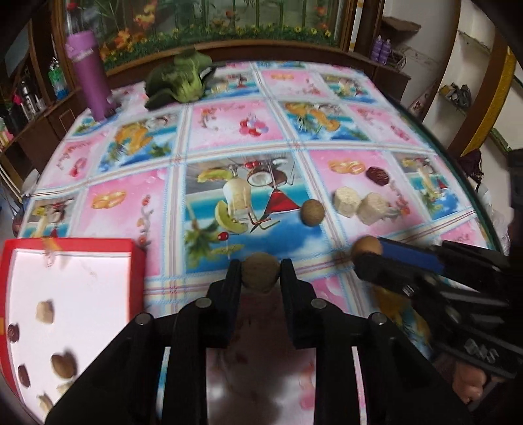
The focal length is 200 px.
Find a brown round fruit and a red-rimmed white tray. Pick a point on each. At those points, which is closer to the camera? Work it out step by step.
Brown round fruit: at (313, 211), depth ≈ 16.3 cm
Red-rimmed white tray: at (93, 282), depth ≈ 12.7 cm
Comparison: 12.7 < 16.3
Closer to the camera: red-rimmed white tray
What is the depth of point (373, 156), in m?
0.238
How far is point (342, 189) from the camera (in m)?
0.183
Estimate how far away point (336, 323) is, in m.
0.062
